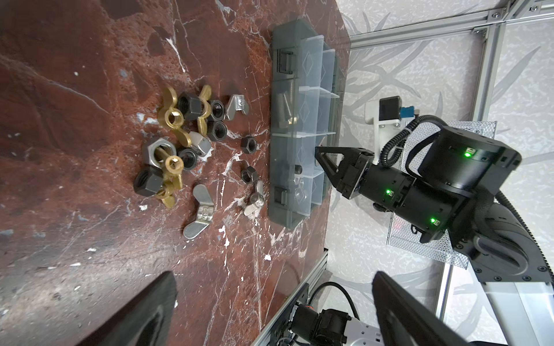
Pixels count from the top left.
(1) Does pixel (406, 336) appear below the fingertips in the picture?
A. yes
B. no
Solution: A.
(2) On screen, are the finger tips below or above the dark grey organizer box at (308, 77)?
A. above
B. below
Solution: B.
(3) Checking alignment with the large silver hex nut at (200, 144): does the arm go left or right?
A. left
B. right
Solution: A.
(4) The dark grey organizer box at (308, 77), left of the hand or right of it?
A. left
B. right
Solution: B.
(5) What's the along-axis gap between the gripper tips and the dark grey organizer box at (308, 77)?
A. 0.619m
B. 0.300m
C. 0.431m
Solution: B.
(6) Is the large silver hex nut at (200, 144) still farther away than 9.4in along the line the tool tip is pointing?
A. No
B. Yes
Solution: A.
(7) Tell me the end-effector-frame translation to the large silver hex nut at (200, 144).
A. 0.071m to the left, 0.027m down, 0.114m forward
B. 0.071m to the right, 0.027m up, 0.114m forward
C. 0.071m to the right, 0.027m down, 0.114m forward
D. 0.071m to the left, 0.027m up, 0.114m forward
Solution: D.
